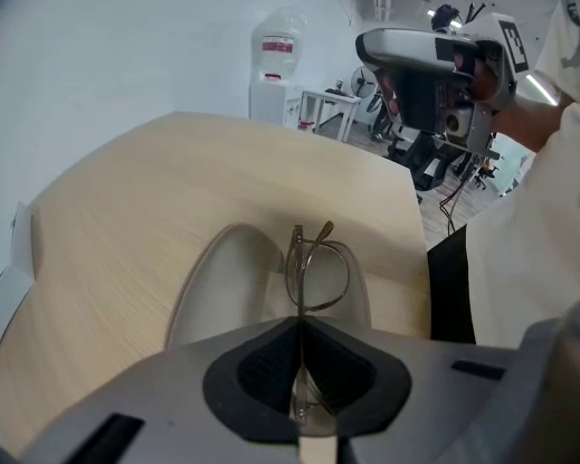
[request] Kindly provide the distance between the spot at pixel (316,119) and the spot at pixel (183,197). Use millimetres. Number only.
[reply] 2544
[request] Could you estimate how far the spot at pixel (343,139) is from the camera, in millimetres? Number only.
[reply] 2245
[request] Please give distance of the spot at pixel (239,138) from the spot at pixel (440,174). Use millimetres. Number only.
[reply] 1499
